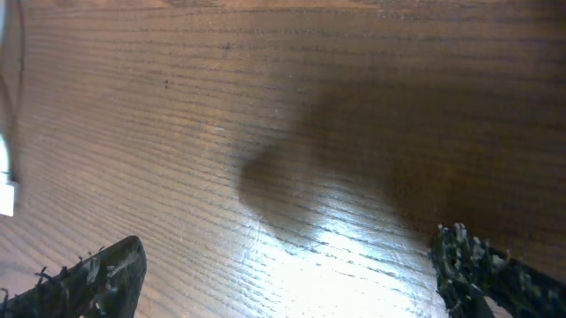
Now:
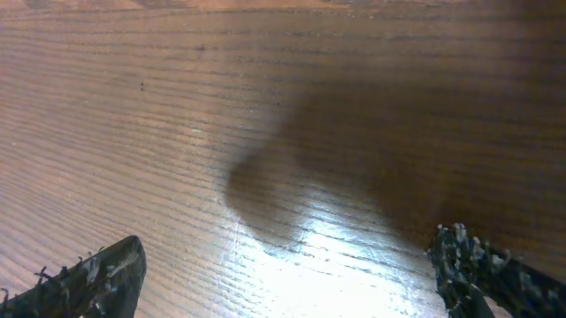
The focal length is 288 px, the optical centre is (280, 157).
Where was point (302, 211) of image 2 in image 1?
[325, 212]
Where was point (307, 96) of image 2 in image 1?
[333, 97]
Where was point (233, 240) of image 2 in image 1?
[255, 239]
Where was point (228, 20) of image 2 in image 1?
[255, 19]
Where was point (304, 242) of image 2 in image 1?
[326, 243]
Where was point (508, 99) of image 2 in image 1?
[546, 103]
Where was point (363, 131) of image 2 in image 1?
[391, 132]
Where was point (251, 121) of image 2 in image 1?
[275, 120]
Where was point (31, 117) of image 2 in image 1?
[58, 112]
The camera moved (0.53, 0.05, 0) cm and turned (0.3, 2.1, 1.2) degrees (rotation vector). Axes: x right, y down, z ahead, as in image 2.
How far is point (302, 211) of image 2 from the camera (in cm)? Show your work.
Match in image 1: (325, 212)
Lens distortion: small
Without the rotation = (325, 212) rotated by (-0.3, -2.1, -1.2) degrees = (315, 212)
Disparity in x = 315 - 302 = 13 px
Pixels from centre = 315 - 280 = 35 px
Depth = (focal length * move right - pixels from centre * move ahead) / disparity = (288 * 0.53 - 35 * 0) / 13 = (152.64 - 0) / 13 = 152.64 / 13 = 11.7 cm
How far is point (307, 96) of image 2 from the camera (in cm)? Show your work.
Match in image 1: (333, 97)
Lens distortion: small
Without the rotation = (333, 97) rotated by (-0.3, -2.1, -1.2) degrees = (321, 98)
Disparity in x = 321 - 307 = 14 px
Pixels from centre = 321 - 280 = 41 px
Depth = (focal length * move right - pixels from centre * move ahead) / disparity = (288 * 0.53 - 41 * 0) / 14 = (152.64 - 0) / 14 = 152.64 / 14 = 10.9 cm
